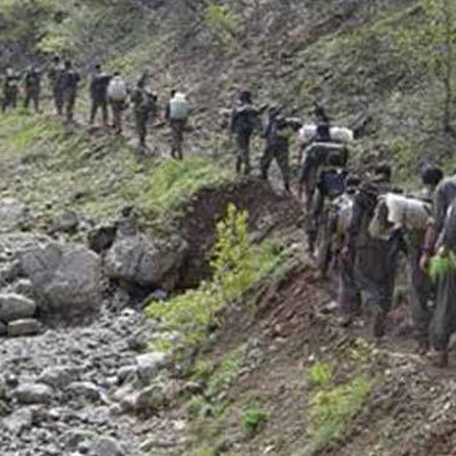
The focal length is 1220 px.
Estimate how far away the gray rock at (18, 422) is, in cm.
1292.2
